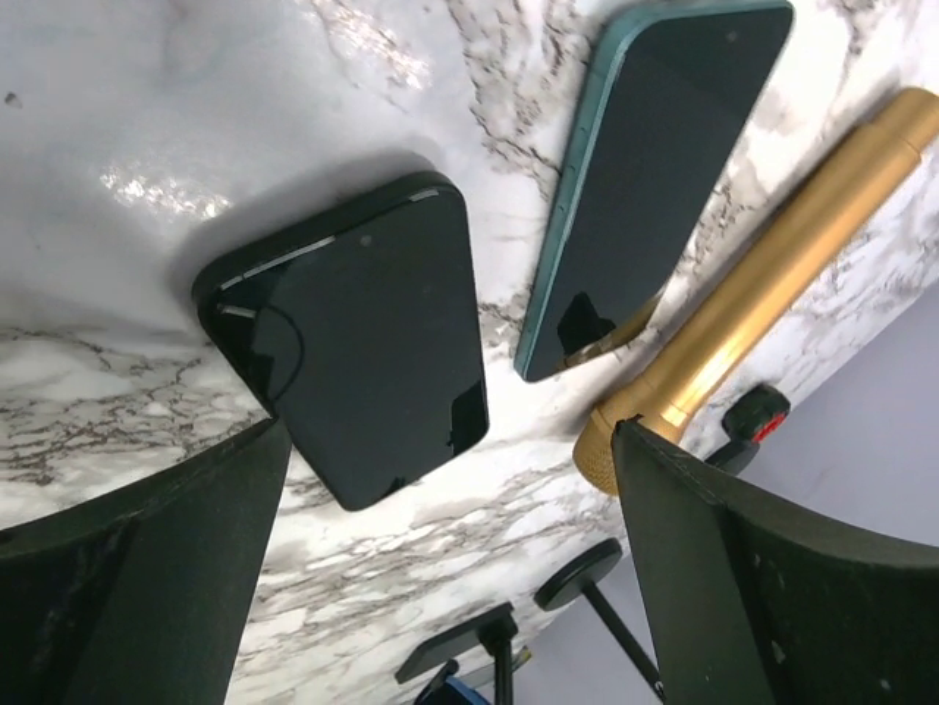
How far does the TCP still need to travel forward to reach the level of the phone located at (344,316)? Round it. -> 3 centimetres
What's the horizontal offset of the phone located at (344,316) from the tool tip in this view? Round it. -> 3 centimetres to the left
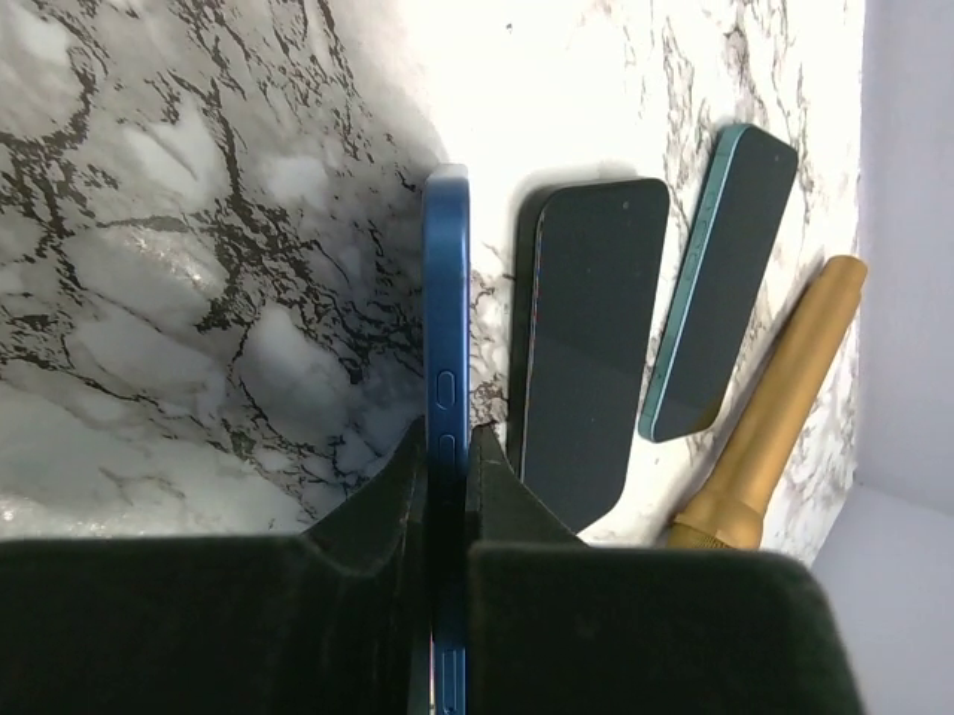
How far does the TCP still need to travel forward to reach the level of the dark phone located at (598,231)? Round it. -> 8 centimetres
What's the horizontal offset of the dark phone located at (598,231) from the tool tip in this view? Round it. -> 5 centimetres to the right
